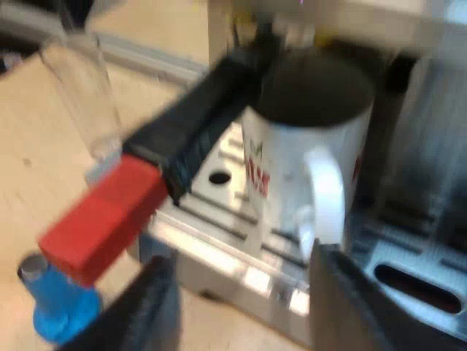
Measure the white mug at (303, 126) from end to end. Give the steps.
Real size ≈ 12.3 cm
Endpoints: (283, 231), (318, 53)
Size in pixels = √((318 - 283)² + (231 - 53)²) = 181 px
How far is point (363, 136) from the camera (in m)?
0.279
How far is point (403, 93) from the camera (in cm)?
29.1
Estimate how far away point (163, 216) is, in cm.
34.4
